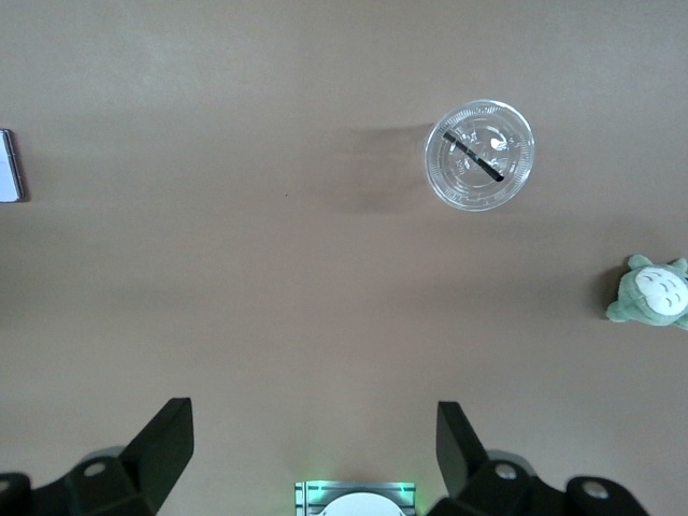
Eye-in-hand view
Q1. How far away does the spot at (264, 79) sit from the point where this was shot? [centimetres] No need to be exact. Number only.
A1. 48

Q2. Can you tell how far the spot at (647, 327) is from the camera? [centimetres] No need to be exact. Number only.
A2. 58

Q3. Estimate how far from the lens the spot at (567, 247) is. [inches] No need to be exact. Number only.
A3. 21

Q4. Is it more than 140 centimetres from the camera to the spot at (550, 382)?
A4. No.

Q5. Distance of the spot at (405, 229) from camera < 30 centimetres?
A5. No.

